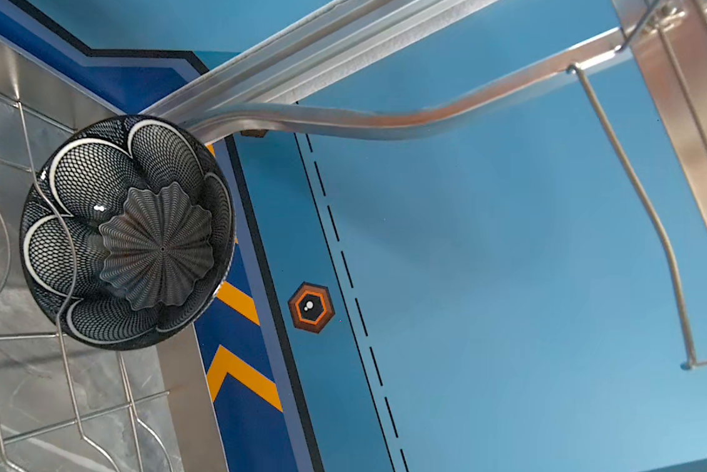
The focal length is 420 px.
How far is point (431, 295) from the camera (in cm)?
38.0
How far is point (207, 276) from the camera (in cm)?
23.1
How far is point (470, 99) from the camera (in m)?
0.22
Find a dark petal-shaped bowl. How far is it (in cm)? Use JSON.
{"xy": [131, 153], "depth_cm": 24.0}
